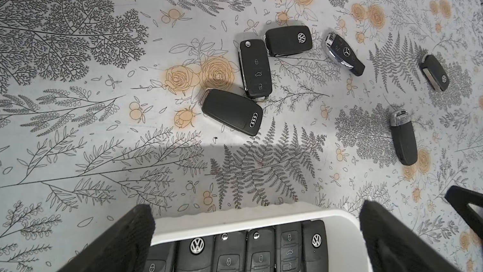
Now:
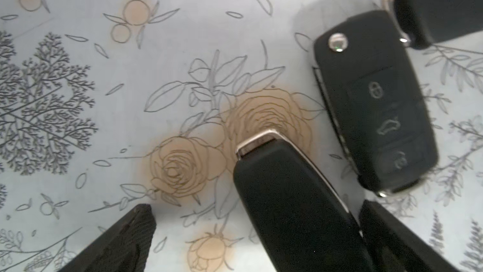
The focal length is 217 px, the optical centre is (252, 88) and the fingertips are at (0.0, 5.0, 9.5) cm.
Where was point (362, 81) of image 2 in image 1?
[253, 58]
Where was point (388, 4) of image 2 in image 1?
[264, 39]
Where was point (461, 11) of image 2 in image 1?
[282, 47]
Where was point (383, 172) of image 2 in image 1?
[255, 89]
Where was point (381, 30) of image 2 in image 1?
[261, 45]
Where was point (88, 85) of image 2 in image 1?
[145, 34]
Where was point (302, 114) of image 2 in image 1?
[231, 69]
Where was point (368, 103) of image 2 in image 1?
[253, 64]
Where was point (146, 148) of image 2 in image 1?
[166, 67]
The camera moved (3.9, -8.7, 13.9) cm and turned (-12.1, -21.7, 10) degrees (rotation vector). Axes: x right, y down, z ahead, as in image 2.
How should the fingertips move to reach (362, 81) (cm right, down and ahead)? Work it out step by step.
Same point in image 1: (253, 58)
Lens distortion: small
Corrected for the turn = (253, 58) rotated by (12.1, 21.7, -10) degrees = (331, -3)
Shift in y = -3 − 81 = -84 px
Pixels from centre = -3 − 88 = -91 px
Depth = (focal length × move down − pixels from centre × move ahead) / shift = (217 × (-8.7) − (-91) × 13.9) / (-84) = (-1887.9 − (-1264.9)) / (-84) = -623 / (-84) = 7.4 cm
Right of the camera = (x − centre x) × depth / focal length = (362 − 252) × 7.4 / 217 = 3.8 cm
Down from the camera = (y − centre y) × depth / focal length = (81 − 88) × 7.4 / 217 = -0.2 cm
From the fingertips = (right, down, depth) − fingertips = (3.8, -0.2, 7.4) − (0.0, 5.0, 9.5) = (3.8, -5.2, -2.1) cm
If I closed now, would that point be between the fingertips? no
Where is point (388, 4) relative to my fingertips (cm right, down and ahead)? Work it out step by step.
Same point in image 1: (264, 39)
Lens distortion: small
Corrected for the turn = (264, 39) rotated by (12.1, 21.7, -10) degrees = (342, -30)
Shift in x = 342 − 388 = -46 px
Pixels from centre = 342 − 252 = 90 px
Depth = (focal length × move right − pixels from centre × move ahead) / shift = (217 × 3.9 − 90 × 13.9) / (-46) = (846.3 − 1251) / (-46) = -404.7 / (-46) = 8.8 cm
Right of the camera ≈ 5.5 cm
Down from the camera ≈ -3.2 cm
From the fingertips = (right, down, depth) − fingertips = (5.5, -3.2, 8.8) − (0.0, 5.0, 9.5) = (5.5, -8.2, -0.7) cm
If I closed now, would that point be between the fingertips? no
